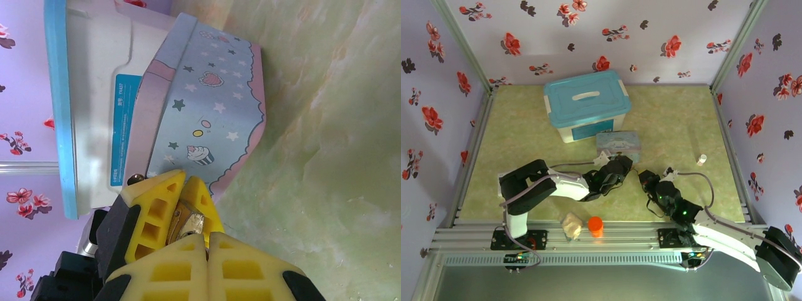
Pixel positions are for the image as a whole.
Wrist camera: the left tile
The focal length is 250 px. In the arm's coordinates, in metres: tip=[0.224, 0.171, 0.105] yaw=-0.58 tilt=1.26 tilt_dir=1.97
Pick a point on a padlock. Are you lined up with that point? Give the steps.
Padlock: pixel (188, 222)
Going straight down, the gripper lands at: (375, 225)
Offset right in the picture ≈ -0.029 m
Offset up in the picture ≈ 0.005 m
Picture right, in the arm's axes = (cos(yaw), sin(yaw)) = (cos(-0.58), sin(-0.58)) = (0.836, -0.548)
Picture up, in the arm's axes = (-sin(yaw), cos(yaw)) = (0.548, 0.836)
Move = offset right · picture right + offset up · picture up = -0.029 · (0.836, -0.548) + 0.005 · (0.548, 0.836) = (-0.022, 0.020) m
New position = tip + move = (0.224, 0.171) + (-0.022, 0.020) = (0.202, 0.191) m
Length of the move = √((-0.022)² + 0.020²) = 0.030 m
Lined up (within 0.02 m)? 0.030 ≥ 0.02, so no
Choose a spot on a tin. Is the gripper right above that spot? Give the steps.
Tin: pixel (213, 106)
Going straight down, the gripper lands at: (375, 225)
Offset right in the picture ≈ -0.036 m
Offset up in the picture ≈ 0.067 m
Picture right, in the arm's axes = (cos(yaw), sin(yaw)) = (cos(-0.58), sin(-0.58)) = (0.836, -0.548)
Picture up, in the arm's axes = (-sin(yaw), cos(yaw)) = (0.548, 0.836)
Move = offset right · picture right + offset up · picture up = -0.036 · (0.836, -0.548) + 0.067 · (0.548, 0.836) = (0.007, 0.076) m
New position = tip + move = (0.224, 0.171) + (0.007, 0.076) = (0.231, 0.247) m
Length of the move = √(0.007² + 0.076²) = 0.076 m
Lined up (within 0.02 m)? 0.076 ≥ 0.02, so no
